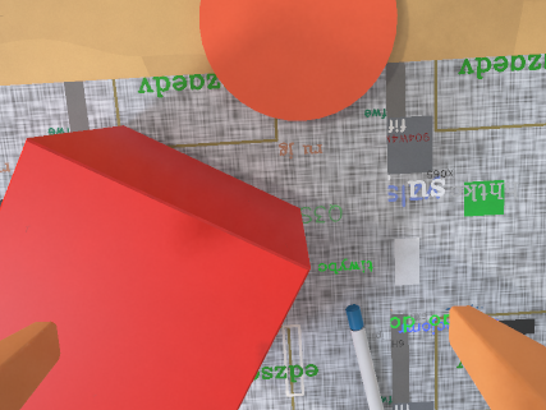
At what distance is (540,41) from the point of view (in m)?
0.240

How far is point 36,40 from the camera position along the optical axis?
0.802 feet

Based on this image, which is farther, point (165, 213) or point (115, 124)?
point (115, 124)

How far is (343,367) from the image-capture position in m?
0.277

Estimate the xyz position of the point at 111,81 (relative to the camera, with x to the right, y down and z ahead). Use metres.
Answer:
(-0.081, -0.063, 0.247)

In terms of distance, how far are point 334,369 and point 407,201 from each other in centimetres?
10.4

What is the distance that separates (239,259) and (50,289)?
64mm

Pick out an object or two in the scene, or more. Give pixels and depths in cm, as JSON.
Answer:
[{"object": "coaster", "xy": [298, 27], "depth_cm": 23.7}, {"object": "box", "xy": [134, 285], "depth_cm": 16.5}, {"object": "pen", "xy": [367, 372], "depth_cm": 26.9}]

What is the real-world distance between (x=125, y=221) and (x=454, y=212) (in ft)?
0.573

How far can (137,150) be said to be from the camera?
0.212 metres

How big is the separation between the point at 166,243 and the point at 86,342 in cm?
4.6

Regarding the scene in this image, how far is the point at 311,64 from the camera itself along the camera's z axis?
0.240 m

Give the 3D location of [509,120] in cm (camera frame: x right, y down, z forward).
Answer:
(12.2, -4.4, 24.8)

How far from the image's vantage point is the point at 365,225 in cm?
26.0

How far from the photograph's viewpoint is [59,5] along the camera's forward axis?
241 millimetres

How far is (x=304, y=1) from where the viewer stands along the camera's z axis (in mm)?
234

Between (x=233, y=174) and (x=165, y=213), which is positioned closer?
(x=165, y=213)
